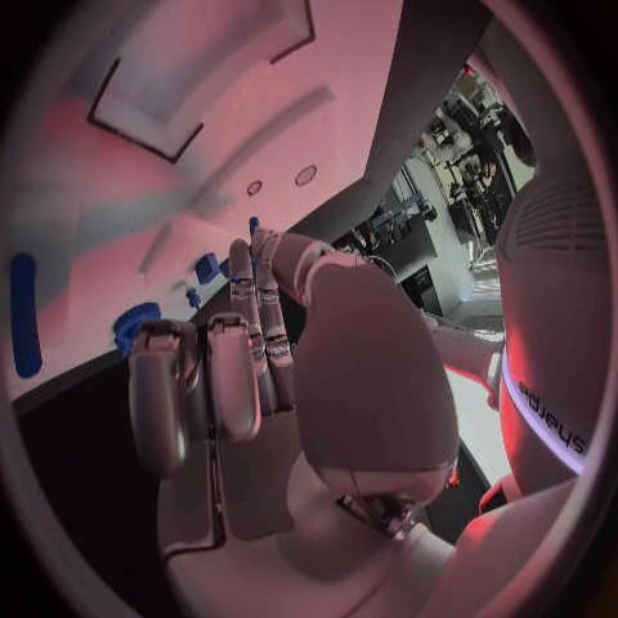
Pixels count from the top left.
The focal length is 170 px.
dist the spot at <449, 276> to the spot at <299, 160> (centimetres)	338.7
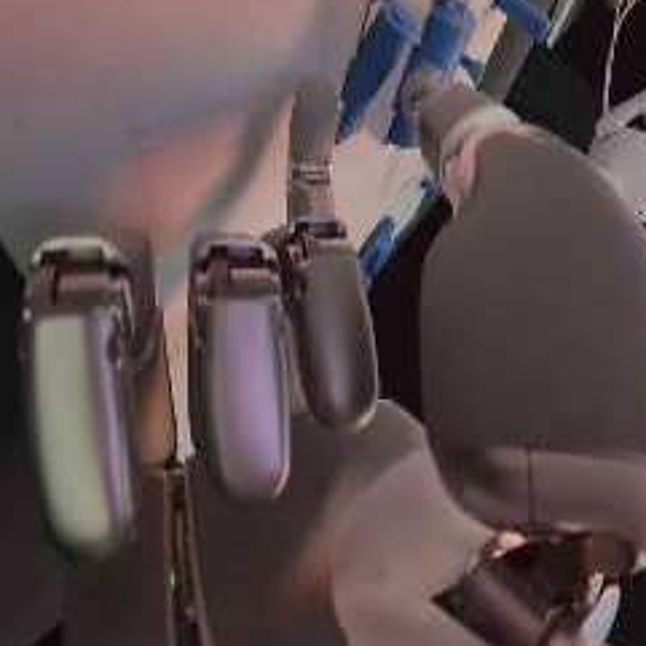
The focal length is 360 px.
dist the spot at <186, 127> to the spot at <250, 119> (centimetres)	2.6
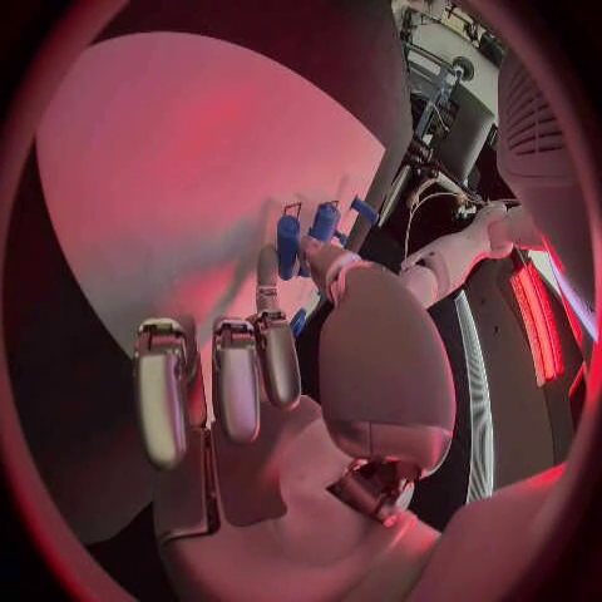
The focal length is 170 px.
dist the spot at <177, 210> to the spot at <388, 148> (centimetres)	37.6
